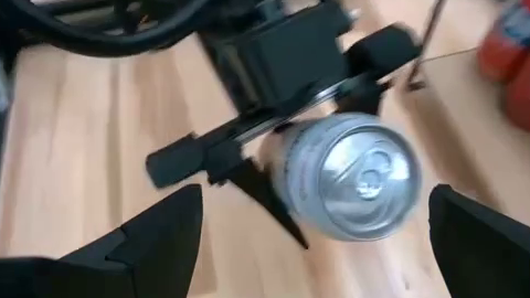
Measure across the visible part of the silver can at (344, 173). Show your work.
True size ≈ 6.2 cm
Endpoints: (320, 119), (374, 238)
Size in pixels = √((374 - 320)² + (238 - 119)²) = 131 px
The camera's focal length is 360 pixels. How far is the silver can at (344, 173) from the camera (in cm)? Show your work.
Depth = focal length · true size / size in pixels = 360 · 6.2 / 131 = 17.0 cm
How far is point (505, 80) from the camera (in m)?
0.393
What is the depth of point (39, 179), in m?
0.426
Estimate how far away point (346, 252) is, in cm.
36.9
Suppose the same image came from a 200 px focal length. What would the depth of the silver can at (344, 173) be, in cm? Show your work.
Depth = focal length · true size / size in pixels = 200 · 6.2 / 131 = 9.5 cm
